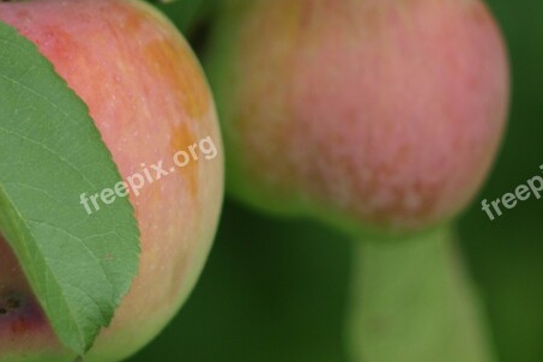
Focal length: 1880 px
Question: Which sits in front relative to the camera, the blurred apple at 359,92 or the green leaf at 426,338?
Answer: the blurred apple

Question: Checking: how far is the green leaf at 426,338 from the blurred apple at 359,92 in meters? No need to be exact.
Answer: 0.13 metres

